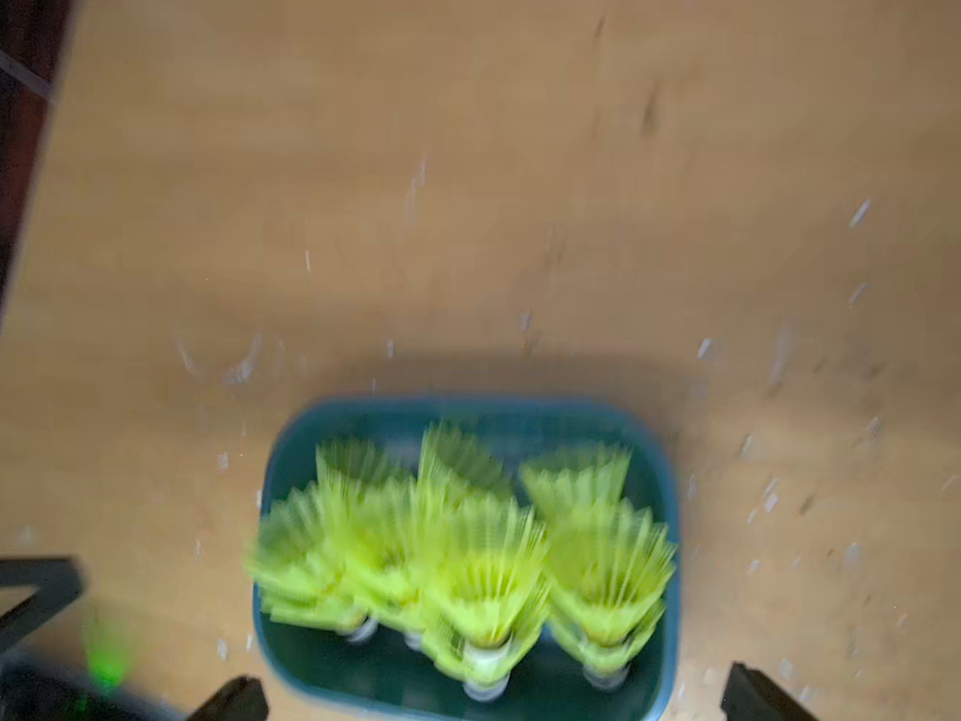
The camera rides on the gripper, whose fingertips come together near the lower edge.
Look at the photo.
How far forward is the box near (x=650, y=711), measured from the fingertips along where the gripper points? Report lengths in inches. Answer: 3.4 inches.
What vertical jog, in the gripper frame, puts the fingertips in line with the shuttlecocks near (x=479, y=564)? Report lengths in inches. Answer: Down by 3.0 inches.
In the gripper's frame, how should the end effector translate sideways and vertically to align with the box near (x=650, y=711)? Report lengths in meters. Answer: Right by 0.079 meters; down by 0.126 meters.
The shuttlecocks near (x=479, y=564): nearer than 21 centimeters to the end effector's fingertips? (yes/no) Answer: Yes.
